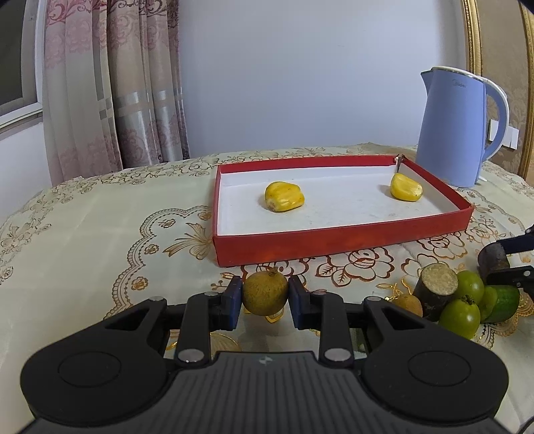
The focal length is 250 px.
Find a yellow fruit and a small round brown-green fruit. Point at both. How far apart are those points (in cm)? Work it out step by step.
Yellow fruit: pixel (282, 196), depth: about 28.8 cm
Small round brown-green fruit: pixel (264, 288), depth: about 13.0 cm
Gap in the image plane: about 6.8 cm
Depth gap = 28.8 - 13.0 = 15.8 cm
Total distance = sqrt(gap in the image plane^2 + depth gap^2) = sqrt(6.8^2 + 15.8^2) = 17.2 cm
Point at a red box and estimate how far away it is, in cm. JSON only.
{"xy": [345, 190], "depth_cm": 34.2}
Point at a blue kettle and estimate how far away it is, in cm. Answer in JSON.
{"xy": [453, 151], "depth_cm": 35.9}
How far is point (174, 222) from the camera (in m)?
0.293
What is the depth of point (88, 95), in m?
0.538
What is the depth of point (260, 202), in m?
0.318
